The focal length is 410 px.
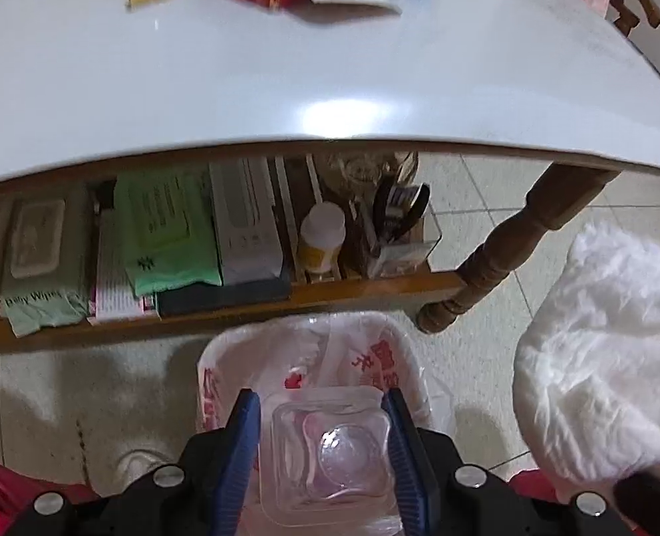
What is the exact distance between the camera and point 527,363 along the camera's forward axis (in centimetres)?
10.4

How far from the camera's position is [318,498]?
4.44 inches

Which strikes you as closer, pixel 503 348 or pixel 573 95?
pixel 573 95

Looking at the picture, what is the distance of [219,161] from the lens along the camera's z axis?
140 mm

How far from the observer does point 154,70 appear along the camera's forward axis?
0.13m

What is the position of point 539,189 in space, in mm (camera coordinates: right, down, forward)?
(215, -83, 376)

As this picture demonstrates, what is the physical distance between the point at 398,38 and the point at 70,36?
154mm

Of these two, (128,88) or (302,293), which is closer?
(128,88)

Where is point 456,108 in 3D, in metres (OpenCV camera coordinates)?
(0.053, -0.068, 0.156)

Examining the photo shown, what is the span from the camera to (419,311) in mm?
680

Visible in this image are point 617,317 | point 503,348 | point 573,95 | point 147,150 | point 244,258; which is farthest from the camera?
point 503,348

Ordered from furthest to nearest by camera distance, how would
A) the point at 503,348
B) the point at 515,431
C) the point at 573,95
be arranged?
1. the point at 503,348
2. the point at 515,431
3. the point at 573,95

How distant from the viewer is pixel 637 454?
2.93 inches

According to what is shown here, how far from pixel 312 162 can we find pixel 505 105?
434 mm

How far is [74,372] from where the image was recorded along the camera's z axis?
1.744ft

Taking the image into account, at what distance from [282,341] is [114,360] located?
322 mm

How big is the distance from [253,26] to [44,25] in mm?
113

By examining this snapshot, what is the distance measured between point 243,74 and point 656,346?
16.7 cm

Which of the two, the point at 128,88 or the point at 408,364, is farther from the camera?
the point at 408,364

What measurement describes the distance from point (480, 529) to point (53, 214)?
48.0cm

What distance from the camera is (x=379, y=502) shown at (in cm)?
11.3

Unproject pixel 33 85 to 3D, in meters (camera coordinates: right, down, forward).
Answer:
(-0.121, -0.079, 0.123)

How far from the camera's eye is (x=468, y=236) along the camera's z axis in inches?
31.34
